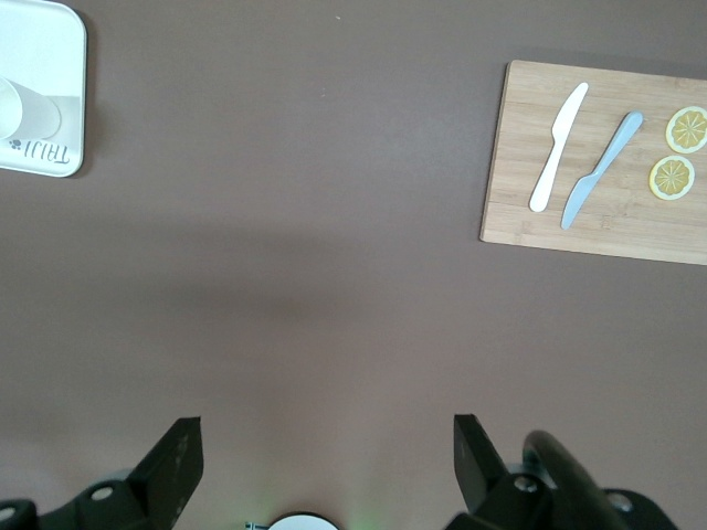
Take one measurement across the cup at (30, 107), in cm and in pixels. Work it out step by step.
Actual size ≈ 6.0 cm
Opposite edges: (30, 89), (30, 138)
Apparent size = 138 − 89 = 49 px
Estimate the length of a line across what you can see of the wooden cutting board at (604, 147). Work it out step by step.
Actual size ≈ 24.1 cm
Opposite edges: (593, 253), (612, 71)
Apparent size = √((612 − 593)² + (253 − 71)²) = 183 px
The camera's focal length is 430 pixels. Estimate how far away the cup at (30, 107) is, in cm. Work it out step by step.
Distance from the camera = focal length × actual size ÷ apparent size = 430 × 6.0 ÷ 49 = 52.7 cm
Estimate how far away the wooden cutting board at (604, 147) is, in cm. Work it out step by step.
Distance from the camera = focal length × actual size ÷ apparent size = 430 × 24.1 ÷ 183 = 56.6 cm
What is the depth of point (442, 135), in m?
0.58
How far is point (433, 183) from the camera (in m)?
0.59
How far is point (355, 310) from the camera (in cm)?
63.1
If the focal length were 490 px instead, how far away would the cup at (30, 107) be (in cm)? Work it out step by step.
Distance from the camera = focal length × actual size ÷ apparent size = 490 × 6.0 ÷ 49 = 60.0 cm
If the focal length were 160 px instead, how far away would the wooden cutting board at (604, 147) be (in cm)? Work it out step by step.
Distance from the camera = focal length × actual size ÷ apparent size = 160 × 24.1 ÷ 183 = 21.1 cm
